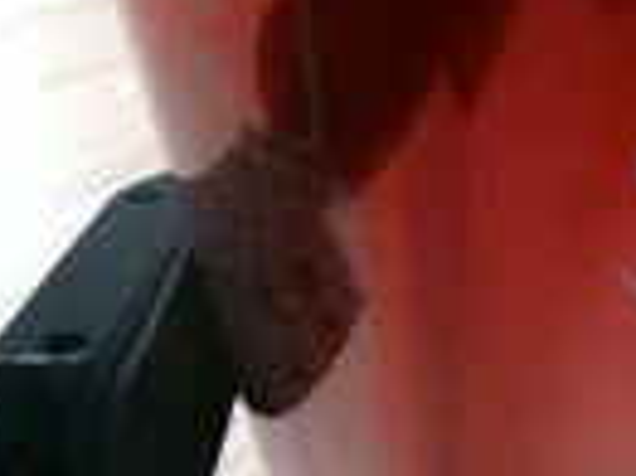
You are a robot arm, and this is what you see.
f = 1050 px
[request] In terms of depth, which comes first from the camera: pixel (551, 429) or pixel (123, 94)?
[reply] pixel (551, 429)
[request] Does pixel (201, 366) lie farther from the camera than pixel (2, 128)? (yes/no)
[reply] No
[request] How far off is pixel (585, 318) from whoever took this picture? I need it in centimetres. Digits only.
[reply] 6.0
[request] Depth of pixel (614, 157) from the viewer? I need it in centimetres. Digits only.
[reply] 5.0
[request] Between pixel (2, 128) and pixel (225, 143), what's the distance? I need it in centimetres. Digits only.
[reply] 28.3
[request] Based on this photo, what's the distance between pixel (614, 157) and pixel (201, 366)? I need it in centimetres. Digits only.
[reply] 4.8
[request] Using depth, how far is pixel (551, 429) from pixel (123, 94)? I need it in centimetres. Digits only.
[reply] 28.6
